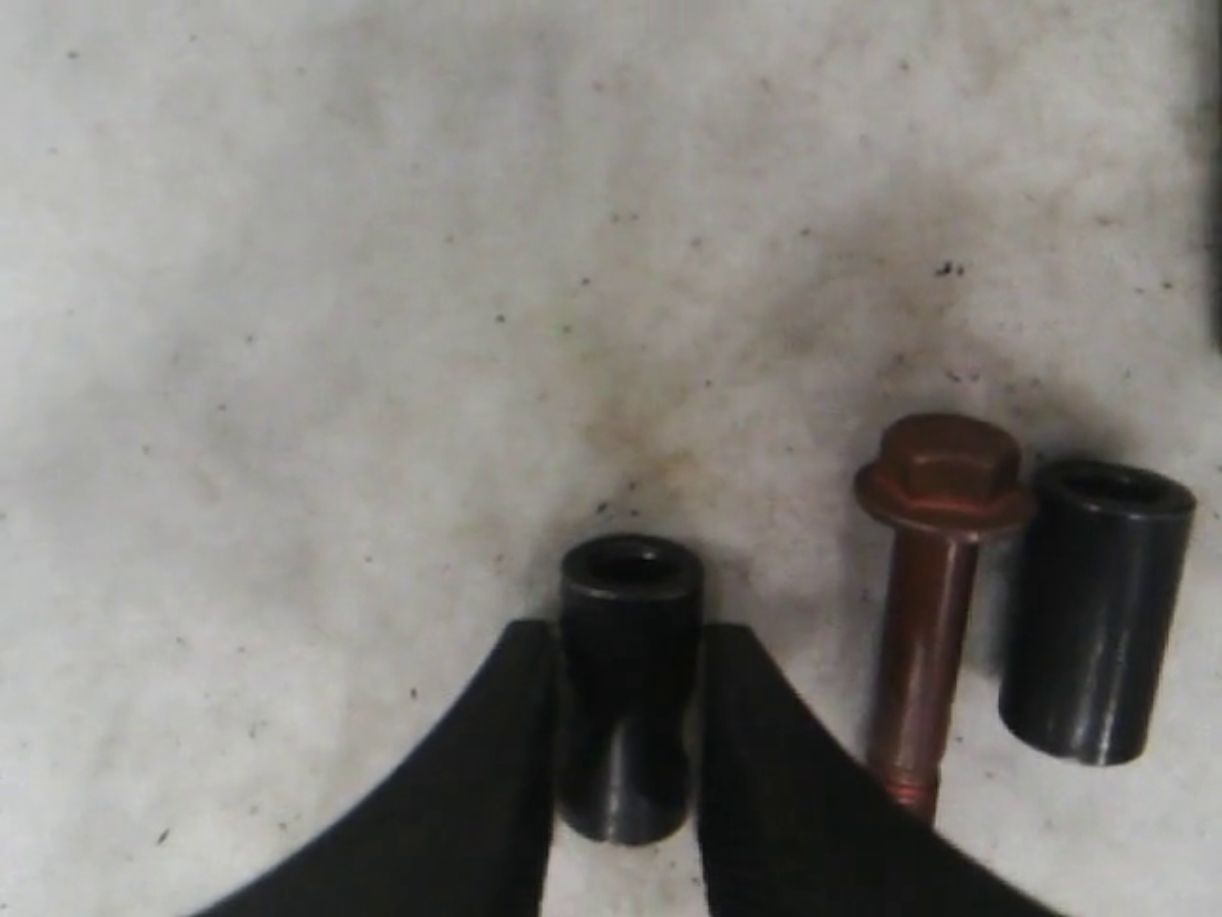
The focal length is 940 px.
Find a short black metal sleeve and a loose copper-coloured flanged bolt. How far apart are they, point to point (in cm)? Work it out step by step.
Short black metal sleeve: at (627, 736), depth ≈ 11.0 cm
Loose copper-coloured flanged bolt: at (930, 610), depth ≈ 11.8 cm
Difference across the image ≈ 4.0 cm
Depth difference = 11.8 − 11.0 = 0.8 cm
Total distance = √(difference across the image² + depth difference²) = √(4.0² + 0.8²) = 4.1 cm
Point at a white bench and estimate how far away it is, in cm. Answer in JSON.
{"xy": [287, 287], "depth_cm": 11.1}
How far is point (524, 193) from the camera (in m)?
0.109
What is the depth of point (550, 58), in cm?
10.4
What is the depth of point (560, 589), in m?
0.114
